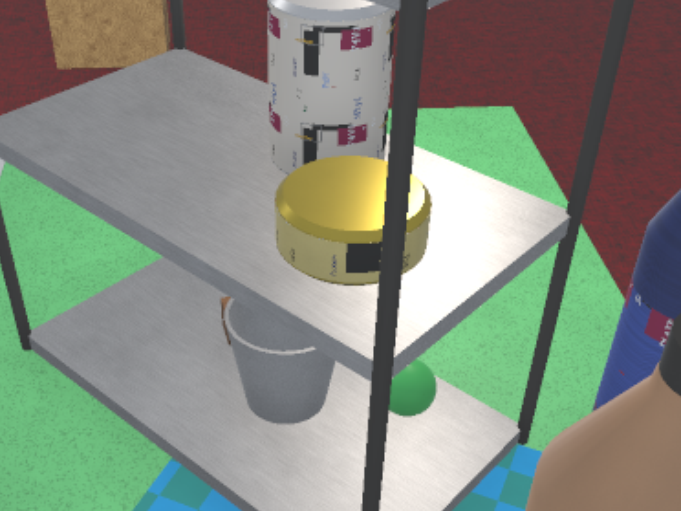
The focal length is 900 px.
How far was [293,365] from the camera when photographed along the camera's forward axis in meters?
0.60

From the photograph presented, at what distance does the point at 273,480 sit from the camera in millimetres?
601

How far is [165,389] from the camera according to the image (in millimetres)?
669

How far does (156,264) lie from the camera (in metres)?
0.80

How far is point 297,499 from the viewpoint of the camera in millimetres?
589

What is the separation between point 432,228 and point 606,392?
18.9cm

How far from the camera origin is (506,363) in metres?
0.73

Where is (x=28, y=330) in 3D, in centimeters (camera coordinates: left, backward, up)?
(25.0, -71.0, -6.0)

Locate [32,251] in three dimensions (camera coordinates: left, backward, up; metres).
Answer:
(0.287, -0.832, 0.003)

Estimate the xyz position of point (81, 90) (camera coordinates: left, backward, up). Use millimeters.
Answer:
(188, -657, 119)

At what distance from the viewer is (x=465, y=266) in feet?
1.63

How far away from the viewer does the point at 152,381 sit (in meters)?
0.68

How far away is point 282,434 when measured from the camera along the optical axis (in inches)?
25.02
